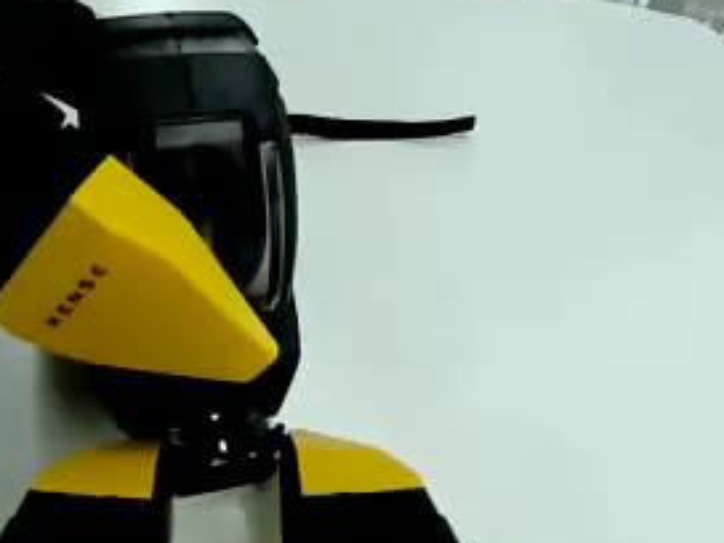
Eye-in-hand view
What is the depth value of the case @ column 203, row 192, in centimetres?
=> 9.9
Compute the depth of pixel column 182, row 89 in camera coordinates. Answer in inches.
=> 3.8
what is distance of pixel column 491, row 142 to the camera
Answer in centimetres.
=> 27.6
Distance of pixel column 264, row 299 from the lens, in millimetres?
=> 113
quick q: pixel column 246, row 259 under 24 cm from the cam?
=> Yes.
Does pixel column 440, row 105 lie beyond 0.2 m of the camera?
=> Yes.
